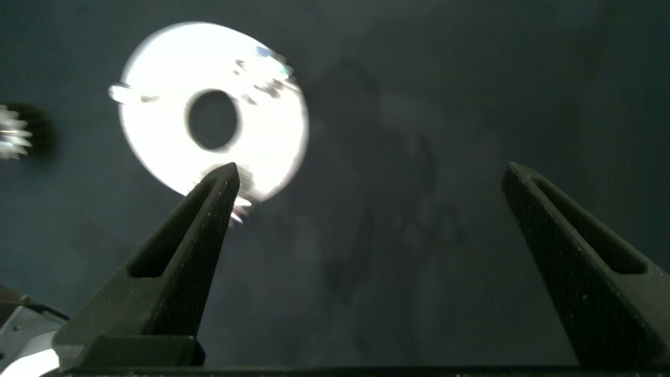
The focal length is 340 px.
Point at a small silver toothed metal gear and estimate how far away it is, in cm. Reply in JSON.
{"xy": [15, 135], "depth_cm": 26.5}
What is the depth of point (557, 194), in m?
0.10
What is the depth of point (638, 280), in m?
0.07
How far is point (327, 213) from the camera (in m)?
0.29
